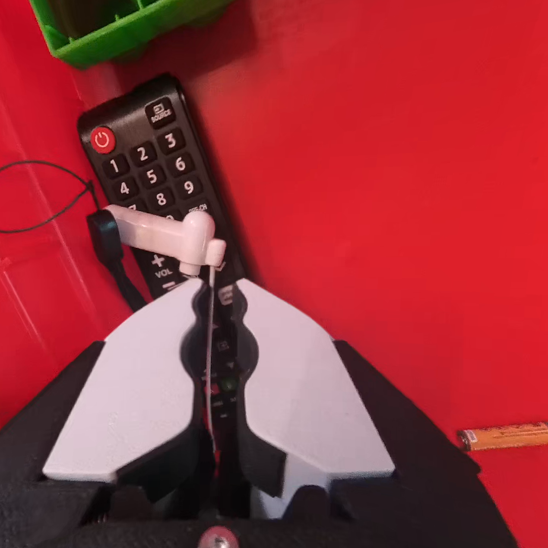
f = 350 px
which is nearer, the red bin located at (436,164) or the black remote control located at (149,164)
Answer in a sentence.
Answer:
Of the red bin located at (436,164) and the black remote control located at (149,164), the one in front from the camera's view is the black remote control.
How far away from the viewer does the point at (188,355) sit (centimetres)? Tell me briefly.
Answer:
The point at (188,355) sits 9.1 cm from the camera.
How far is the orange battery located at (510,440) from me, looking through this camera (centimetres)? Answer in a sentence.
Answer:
The orange battery located at (510,440) is at a depth of 18.2 cm.
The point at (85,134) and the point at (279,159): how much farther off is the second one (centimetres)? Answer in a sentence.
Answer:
Seen from the camera, the point at (279,159) lies further off than the point at (85,134) by about 2.5 cm.
